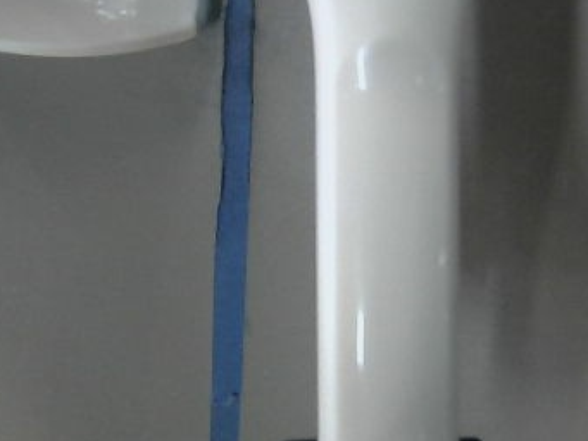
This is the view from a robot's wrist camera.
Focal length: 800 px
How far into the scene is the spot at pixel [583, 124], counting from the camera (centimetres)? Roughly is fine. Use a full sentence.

From the lens, the spot at pixel [583, 124] is about 19 centimetres away.

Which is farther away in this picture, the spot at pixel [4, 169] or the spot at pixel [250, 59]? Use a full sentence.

For the spot at pixel [4, 169] versus the spot at pixel [250, 59], the deeper object is the spot at pixel [4, 169].

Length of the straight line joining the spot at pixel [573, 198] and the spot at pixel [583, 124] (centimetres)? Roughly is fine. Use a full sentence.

A straight line from the spot at pixel [573, 198] to the spot at pixel [583, 124] would be 2 centimetres long.

